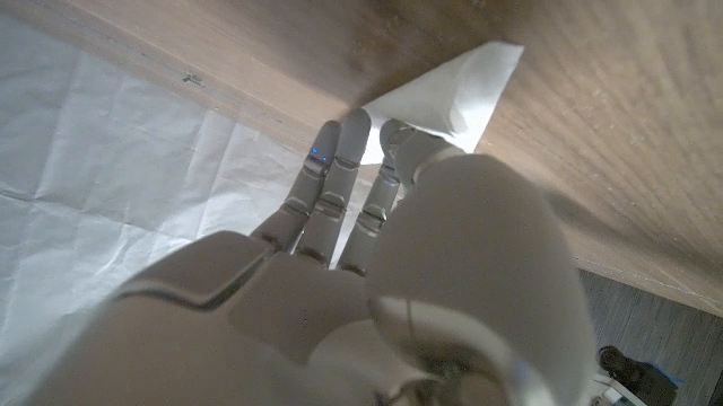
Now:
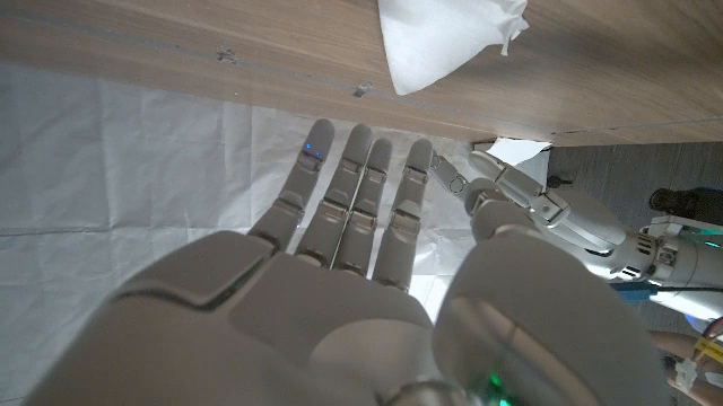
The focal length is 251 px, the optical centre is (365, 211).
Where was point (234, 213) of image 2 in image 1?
[181, 222]
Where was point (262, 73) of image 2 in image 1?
[235, 103]
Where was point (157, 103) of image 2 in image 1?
[137, 91]
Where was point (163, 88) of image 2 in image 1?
[147, 79]
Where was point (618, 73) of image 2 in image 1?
[564, 225]
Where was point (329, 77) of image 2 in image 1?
[298, 129]
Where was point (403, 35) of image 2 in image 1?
hidden
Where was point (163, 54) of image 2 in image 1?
[133, 55]
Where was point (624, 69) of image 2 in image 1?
[568, 224]
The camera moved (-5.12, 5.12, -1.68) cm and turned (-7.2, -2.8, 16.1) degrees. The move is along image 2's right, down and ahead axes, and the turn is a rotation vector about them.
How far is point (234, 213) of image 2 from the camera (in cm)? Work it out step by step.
Same point in image 1: (181, 222)
Lens distortion: small
Corrected for the turn = (181, 222) rotated by (7.2, 2.8, -16.1) degrees = (206, 238)
Parallax in x = 206 − 234 = -28 px
Pixels from centre = 206 − 365 = -159 px
Depth = (focal length × move right − pixels from centre × move ahead) / parallax = (251 × (-5.12) − (-159) × (-1.68)) / (-28) = (-1285.12 − 267.12) / (-28) = -1552.24 / (-28) = 55.4 cm
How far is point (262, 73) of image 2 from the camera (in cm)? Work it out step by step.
Same point in image 1: (235, 103)
Lens distortion: small, but non-square pixels can throw off triangulation
Depth by eye ≈ 33.7 cm
